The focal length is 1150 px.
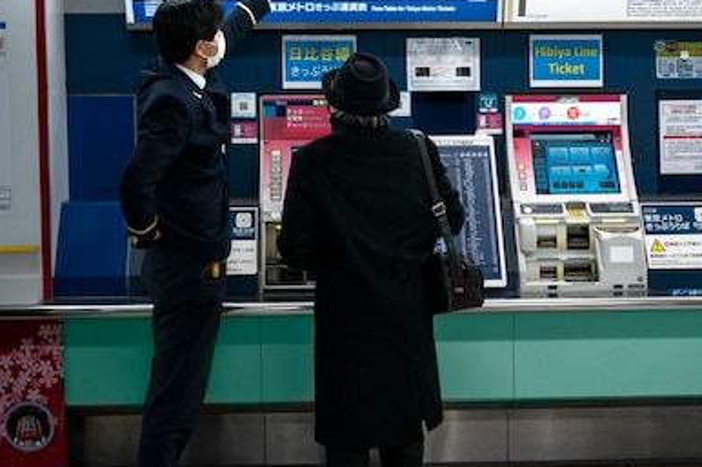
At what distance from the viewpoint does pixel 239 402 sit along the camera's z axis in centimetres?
451

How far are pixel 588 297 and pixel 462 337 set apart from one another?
0.52 metres

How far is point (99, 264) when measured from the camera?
180 inches

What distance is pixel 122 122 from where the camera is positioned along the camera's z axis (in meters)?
4.90

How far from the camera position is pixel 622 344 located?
4.49 m

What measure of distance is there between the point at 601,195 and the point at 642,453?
1.09 m

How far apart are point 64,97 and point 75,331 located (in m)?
1.05

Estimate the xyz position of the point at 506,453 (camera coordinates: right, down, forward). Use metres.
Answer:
(0.65, 0.91, 4.78)

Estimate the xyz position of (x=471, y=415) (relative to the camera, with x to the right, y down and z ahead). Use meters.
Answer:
(0.50, 0.75, 4.75)

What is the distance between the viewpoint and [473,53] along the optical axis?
492 centimetres

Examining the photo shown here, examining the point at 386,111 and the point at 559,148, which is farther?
the point at 559,148

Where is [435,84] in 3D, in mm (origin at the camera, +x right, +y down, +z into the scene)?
(363, -639, 4917)

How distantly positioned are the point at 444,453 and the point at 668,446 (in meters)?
0.94

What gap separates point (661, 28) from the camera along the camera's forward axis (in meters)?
4.91

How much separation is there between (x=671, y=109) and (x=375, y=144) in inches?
79.7

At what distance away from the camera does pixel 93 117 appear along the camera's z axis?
16.1 feet

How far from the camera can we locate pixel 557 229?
182 inches

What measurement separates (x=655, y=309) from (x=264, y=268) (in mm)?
1546

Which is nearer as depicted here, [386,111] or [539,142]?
[386,111]

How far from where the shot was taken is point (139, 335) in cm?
445

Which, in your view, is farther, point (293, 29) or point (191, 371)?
point (293, 29)
